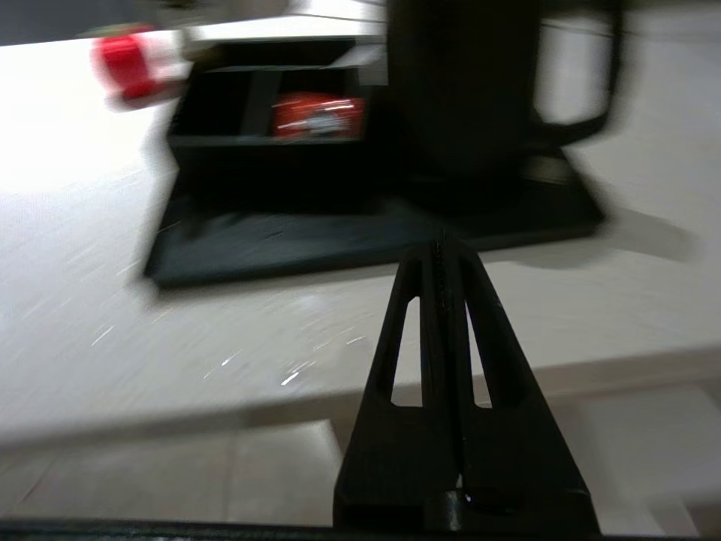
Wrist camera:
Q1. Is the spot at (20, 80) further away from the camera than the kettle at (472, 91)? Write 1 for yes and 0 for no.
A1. 1

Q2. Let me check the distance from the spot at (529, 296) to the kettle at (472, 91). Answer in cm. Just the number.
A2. 14.5

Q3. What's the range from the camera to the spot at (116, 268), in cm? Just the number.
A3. 35.4

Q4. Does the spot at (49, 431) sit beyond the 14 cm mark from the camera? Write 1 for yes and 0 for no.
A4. 1

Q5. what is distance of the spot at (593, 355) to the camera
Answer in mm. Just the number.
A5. 296

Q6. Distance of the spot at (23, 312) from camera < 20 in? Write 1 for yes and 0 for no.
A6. 1

